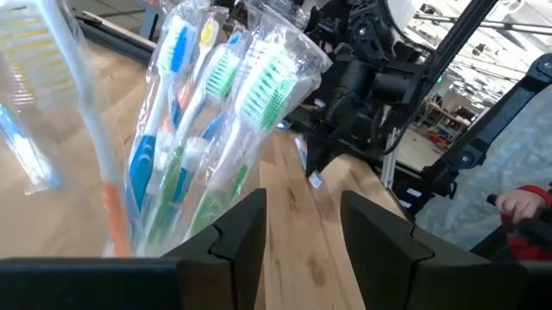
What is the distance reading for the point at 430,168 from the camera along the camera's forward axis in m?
0.789

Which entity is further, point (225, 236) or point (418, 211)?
point (418, 211)

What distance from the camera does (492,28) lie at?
382.2cm

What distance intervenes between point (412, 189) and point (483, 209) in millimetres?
1668

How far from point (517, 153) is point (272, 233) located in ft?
7.379

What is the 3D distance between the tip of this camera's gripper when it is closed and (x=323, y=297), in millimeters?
208

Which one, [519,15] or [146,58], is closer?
[146,58]

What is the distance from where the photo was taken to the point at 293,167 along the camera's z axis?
0.484 m

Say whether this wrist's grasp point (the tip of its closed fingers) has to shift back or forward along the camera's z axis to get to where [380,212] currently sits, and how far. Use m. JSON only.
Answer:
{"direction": "back", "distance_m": 0.027}

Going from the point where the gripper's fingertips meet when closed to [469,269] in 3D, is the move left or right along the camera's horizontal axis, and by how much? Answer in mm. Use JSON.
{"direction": "right", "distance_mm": 20}

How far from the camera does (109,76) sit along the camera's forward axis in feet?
1.460

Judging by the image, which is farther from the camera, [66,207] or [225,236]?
[66,207]

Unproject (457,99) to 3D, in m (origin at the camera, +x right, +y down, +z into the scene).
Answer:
(2.703, -0.872, 4.164)

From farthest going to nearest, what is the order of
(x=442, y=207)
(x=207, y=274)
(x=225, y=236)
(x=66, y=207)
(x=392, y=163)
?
(x=442, y=207) → (x=392, y=163) → (x=66, y=207) → (x=225, y=236) → (x=207, y=274)

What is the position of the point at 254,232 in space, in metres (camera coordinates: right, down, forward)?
(-0.007, 0.022, 0.079)

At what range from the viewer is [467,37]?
56.0 cm

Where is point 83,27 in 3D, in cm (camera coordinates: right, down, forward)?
(-36.4, -24.4, 51.7)

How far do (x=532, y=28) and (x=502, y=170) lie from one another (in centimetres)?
310.1

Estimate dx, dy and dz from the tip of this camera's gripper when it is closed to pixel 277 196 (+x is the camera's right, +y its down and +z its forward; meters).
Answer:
(-0.011, 0.035, 0.275)

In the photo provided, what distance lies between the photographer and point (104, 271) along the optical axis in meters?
0.035

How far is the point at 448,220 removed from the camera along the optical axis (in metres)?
2.188

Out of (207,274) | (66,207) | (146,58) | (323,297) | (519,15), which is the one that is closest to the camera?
(207,274)

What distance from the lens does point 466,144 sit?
722 millimetres

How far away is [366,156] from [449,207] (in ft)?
6.388

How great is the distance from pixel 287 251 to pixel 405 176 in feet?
1.796

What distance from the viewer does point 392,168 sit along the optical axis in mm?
649

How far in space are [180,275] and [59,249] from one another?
221mm
